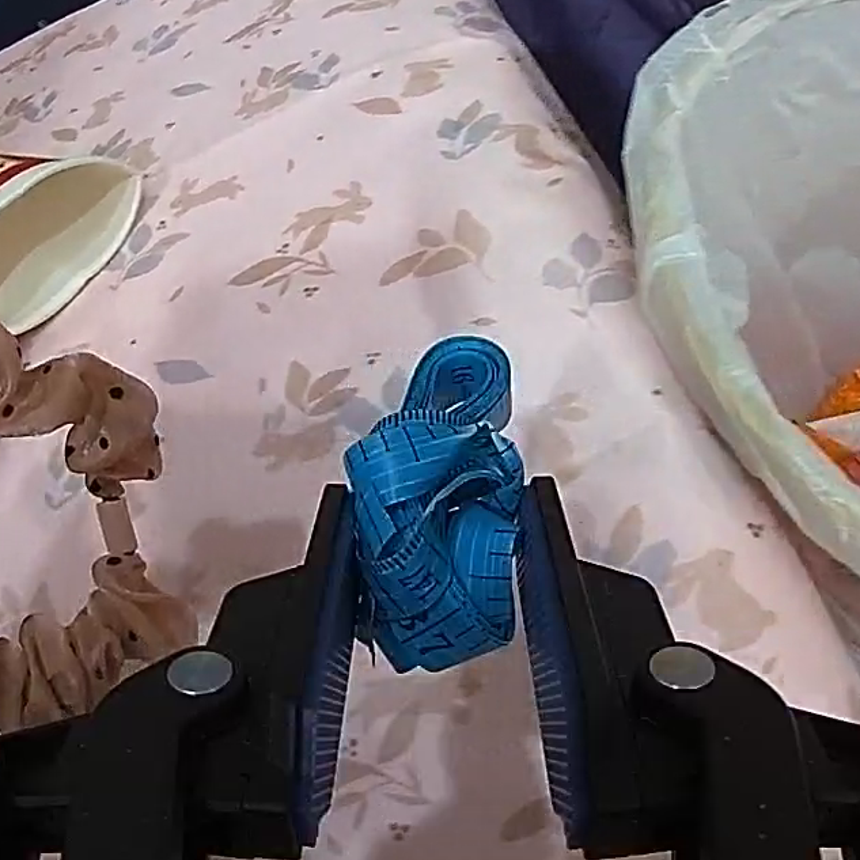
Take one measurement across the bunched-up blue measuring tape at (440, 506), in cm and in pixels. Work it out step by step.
Real size ≈ 2.3 cm
Opposite edges: (354, 509), (520, 500)
Size in pixels = sqrt((520 - 354)^2 + (509 - 500)^2) = 166 px
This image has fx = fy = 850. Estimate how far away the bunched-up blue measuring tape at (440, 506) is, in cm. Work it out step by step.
Distance = focal length * real size / size in pixels = 850 * 2.3 / 166 = 11.8 cm
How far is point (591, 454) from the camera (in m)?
0.19
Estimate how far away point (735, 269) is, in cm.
26.6
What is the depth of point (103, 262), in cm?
28.6
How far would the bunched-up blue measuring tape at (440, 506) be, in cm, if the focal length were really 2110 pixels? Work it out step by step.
Distance = focal length * real size / size in pixels = 2110 * 2.3 / 166 = 29.2 cm
